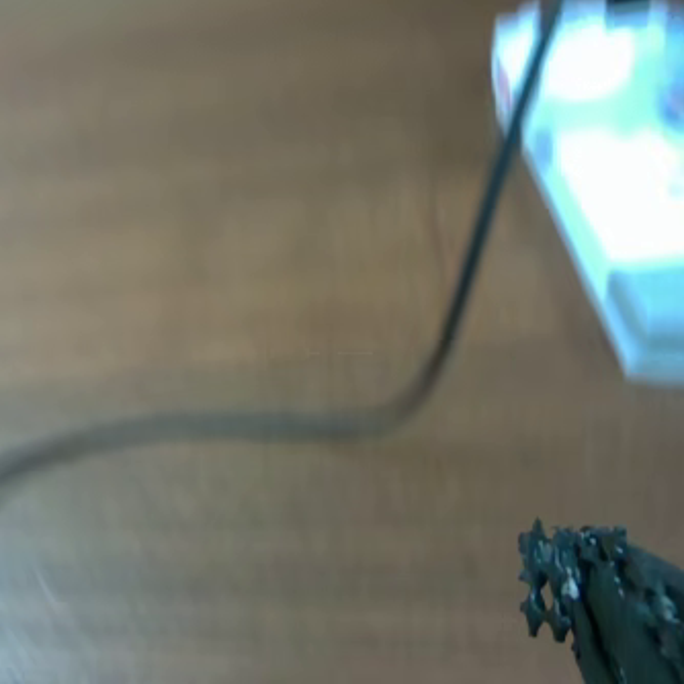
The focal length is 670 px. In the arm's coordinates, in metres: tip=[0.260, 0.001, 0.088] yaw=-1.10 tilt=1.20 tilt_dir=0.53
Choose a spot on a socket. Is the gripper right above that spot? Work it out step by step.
Socket: pixel (664, 191)
Going straight down, the gripper lands: below the picture
Gap right in the picture ≈ 0.139 m
Gap up in the picture ≈ 0.156 m
Picture right, in the arm's axes = (cos(yaw), sin(yaw)) = (cos(-1.10), sin(-1.10)) = (0.454, -0.891)
Picture up, in the arm's axes = (-sin(yaw), cos(yaw)) = (0.891, 0.454)
Move = gap right × picture right + gap up × picture up = 0.139 × (0.454, -0.891) + 0.156 × (0.891, 0.454) = (0.202, -0.053) m
Goal = tip + move = (0.260, 0.001) + (0.202, -0.053) = (0.462, -0.052) m
Length of the move = √(0.202² + (-0.053)²) = 0.209 m
Lined up (within 0.02 m)? 0.209 ≥ 0.02, so no
